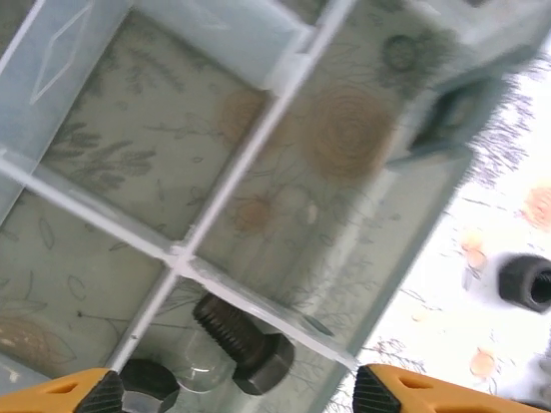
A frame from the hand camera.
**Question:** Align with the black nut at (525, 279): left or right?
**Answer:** right

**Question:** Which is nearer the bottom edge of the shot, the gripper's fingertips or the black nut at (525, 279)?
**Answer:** the gripper's fingertips

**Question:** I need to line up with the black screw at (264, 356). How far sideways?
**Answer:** right 11 mm

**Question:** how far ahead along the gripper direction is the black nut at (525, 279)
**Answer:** about 79 mm

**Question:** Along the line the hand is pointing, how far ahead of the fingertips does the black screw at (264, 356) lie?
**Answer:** about 45 mm

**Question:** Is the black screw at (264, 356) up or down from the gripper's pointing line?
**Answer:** down

